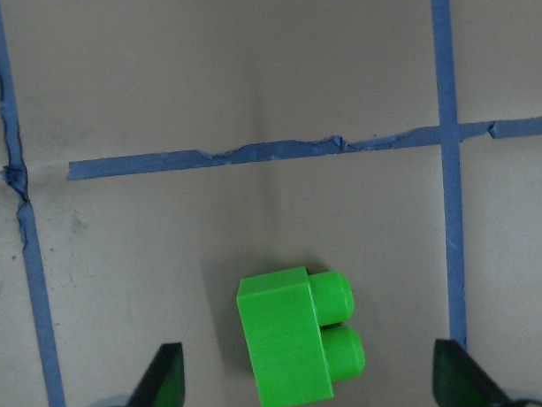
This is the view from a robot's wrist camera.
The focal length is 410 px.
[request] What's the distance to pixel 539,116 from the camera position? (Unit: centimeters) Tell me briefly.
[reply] 22.3 cm.
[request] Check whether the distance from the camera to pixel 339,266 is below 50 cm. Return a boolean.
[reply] true
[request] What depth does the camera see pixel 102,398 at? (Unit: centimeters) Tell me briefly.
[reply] 24.6 cm from the camera.
